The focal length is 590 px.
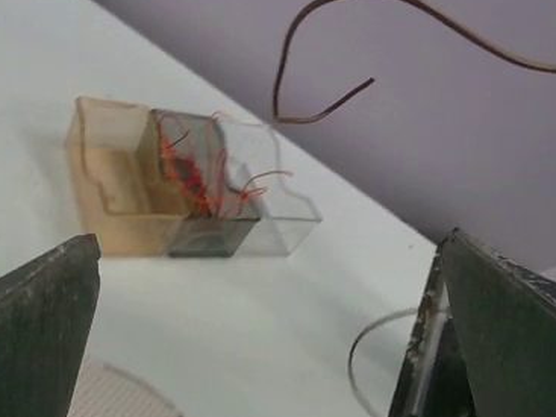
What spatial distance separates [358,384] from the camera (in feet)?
1.965

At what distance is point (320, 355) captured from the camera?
0.602 m

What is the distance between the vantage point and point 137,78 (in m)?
0.789

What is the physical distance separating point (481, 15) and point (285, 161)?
0.321m

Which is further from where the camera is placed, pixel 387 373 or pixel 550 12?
pixel 550 12

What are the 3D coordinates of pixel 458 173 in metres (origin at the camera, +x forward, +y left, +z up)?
(0.865, -0.264, 0.052)

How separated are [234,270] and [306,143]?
14.20 inches

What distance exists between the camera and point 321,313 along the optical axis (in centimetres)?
64.5

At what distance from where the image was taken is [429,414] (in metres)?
0.604

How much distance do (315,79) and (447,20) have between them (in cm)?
20.8

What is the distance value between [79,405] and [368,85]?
62.0 centimetres

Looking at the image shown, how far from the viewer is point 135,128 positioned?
2.117 feet

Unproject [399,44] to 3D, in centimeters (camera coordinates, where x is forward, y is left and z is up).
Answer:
(81.1, -16.8, 22.8)

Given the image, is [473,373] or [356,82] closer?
[473,373]

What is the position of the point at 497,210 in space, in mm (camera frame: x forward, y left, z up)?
(870, -323, -2)

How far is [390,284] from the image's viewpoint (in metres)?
0.739

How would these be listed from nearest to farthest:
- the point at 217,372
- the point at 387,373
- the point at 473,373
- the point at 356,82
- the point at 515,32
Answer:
the point at 473,373 → the point at 217,372 → the point at 387,373 → the point at 515,32 → the point at 356,82

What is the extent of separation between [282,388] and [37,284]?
46.6 cm

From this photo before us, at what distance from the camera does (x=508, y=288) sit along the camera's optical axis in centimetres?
11.1

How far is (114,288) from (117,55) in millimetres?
397

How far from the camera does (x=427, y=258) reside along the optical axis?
0.825m

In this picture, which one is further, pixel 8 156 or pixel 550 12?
pixel 550 12

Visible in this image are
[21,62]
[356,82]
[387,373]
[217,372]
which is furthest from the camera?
[356,82]
